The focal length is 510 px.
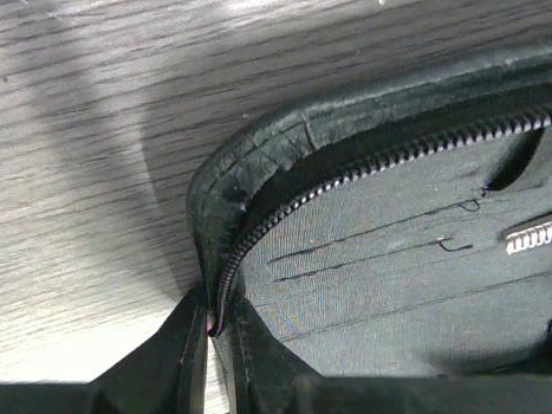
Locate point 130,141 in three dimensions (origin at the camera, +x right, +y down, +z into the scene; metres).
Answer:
(-0.029, -0.013, 0.100)

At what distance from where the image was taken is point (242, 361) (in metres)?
0.09

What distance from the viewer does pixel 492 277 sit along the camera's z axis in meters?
0.18

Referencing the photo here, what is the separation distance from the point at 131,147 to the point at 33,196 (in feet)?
0.07

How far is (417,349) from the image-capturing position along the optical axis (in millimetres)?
198

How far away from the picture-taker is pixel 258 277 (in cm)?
14.0

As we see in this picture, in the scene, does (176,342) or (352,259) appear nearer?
(176,342)

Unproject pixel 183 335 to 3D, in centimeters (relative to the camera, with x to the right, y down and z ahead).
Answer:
(-1.9, 2.6, 10.3)

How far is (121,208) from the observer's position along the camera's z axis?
0.365 ft

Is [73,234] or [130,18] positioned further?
[73,234]

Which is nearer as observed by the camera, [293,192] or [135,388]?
[135,388]

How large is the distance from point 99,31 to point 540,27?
0.09 meters

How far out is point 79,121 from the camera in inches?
3.63

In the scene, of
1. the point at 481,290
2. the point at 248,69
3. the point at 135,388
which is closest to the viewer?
the point at 135,388

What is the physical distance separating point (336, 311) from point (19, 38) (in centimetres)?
12.2

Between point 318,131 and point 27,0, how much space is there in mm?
60

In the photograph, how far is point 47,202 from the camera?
0.10 metres

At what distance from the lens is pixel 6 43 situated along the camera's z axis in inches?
3.07

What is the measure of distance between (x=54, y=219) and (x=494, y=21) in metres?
0.10

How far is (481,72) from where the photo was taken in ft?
0.38

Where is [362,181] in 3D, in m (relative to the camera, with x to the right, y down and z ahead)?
(0.020, -0.006, 0.127)

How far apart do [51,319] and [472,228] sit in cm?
12.2

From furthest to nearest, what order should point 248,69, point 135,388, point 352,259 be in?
point 352,259 → point 248,69 → point 135,388
